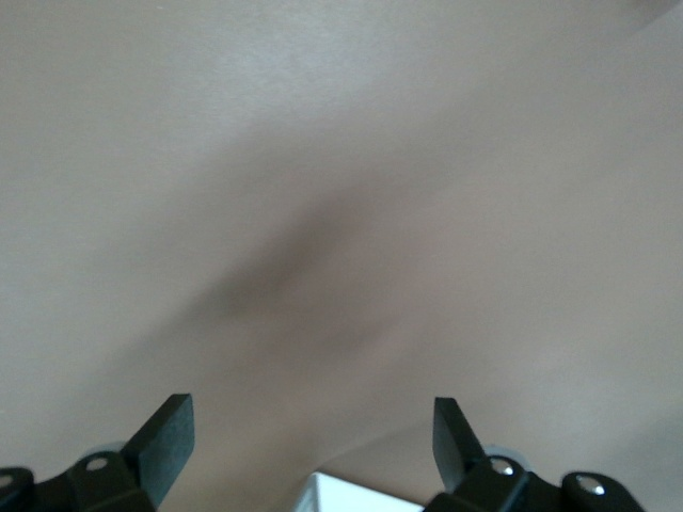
| deeper of the spot at column 603, row 326 and the spot at column 41, row 235 | the spot at column 603, row 326 |
| the spot at column 151, row 195 to the spot at column 603, row 326 dist | 0.341 meters |
| the spot at column 493, row 136 z distance from camera | 0.265 meters |
| the spot at column 34, row 409 depth estimate | 0.288 meters |
| the spot at column 406, row 177 camera depth | 0.267 meters |
| the spot at column 406, row 177 to the spot at column 493, row 136 straight line | 0.062 meters |
